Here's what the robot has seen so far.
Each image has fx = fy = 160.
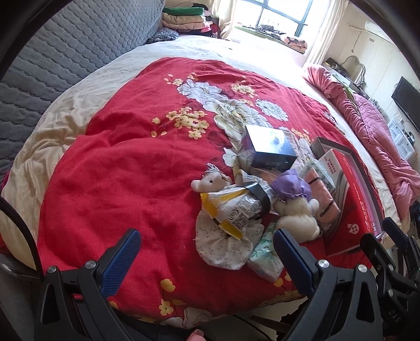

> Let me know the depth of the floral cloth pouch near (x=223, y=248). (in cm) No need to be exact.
17
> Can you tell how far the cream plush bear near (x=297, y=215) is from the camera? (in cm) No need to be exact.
17
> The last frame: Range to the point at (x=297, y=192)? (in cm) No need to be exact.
18
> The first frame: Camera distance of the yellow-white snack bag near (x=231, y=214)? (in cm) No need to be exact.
17
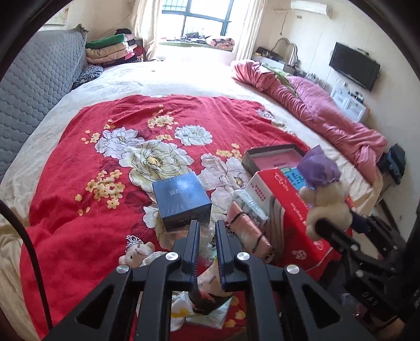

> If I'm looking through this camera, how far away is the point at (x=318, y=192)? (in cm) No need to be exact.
14
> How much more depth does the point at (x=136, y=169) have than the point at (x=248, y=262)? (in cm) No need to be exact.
25
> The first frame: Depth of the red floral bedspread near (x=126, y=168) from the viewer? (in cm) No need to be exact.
22
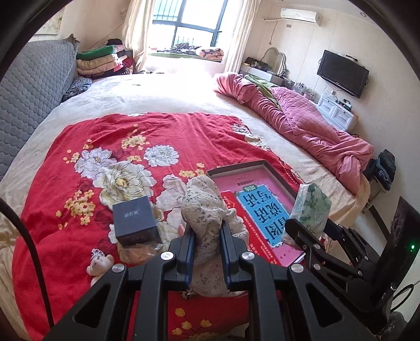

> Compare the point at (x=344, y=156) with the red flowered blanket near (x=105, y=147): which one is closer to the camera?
red flowered blanket near (x=105, y=147)
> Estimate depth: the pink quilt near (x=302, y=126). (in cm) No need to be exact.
74
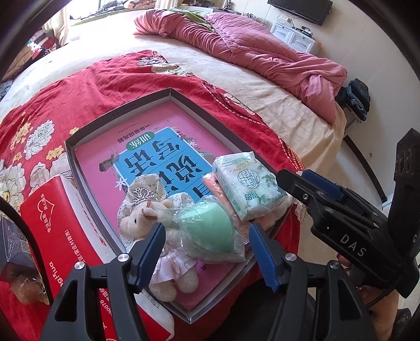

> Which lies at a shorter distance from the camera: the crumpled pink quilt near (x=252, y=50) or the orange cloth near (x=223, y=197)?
orange cloth
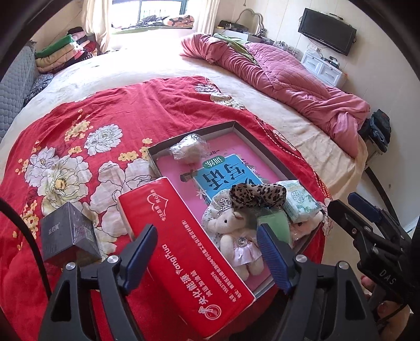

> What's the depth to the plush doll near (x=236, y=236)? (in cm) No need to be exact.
21
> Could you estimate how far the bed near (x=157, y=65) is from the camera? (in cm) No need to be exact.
66
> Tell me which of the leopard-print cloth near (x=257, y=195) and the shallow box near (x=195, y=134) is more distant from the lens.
shallow box
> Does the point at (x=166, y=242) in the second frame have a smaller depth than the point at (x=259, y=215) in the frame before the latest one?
no
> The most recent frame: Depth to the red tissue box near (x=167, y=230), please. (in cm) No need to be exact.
15
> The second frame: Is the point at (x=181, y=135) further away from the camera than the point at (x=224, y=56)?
no
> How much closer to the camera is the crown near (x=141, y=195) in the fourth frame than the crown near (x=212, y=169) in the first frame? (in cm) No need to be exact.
7
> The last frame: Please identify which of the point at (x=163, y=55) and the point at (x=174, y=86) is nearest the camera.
point at (x=174, y=86)
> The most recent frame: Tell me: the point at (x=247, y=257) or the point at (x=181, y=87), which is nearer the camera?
point at (x=247, y=257)
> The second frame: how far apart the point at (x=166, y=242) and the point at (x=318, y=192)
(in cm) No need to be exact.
23
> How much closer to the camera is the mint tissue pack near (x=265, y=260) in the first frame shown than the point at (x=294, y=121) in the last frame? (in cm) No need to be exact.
34
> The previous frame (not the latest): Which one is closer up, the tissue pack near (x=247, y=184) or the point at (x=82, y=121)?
tissue pack near (x=247, y=184)
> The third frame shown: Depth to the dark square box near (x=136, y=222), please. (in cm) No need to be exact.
24
